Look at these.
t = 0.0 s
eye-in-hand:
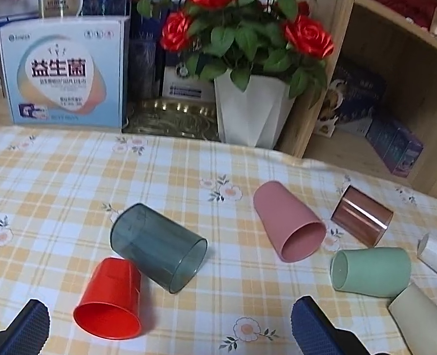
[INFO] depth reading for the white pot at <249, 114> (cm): 54.6
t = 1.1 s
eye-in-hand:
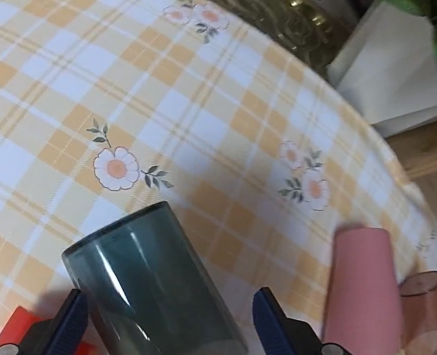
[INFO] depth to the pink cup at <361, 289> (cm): 21.0
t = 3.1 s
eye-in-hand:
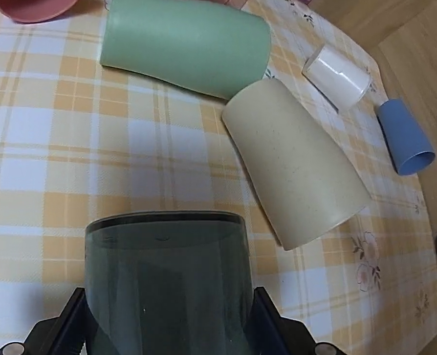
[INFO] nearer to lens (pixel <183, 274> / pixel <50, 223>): pixel <183, 274>
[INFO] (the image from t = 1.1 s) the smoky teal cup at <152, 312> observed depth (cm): 10.7
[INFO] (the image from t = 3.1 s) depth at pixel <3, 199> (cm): 12.8
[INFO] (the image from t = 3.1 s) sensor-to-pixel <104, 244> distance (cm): 9.1
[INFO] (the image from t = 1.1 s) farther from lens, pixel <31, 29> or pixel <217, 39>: pixel <217, 39>
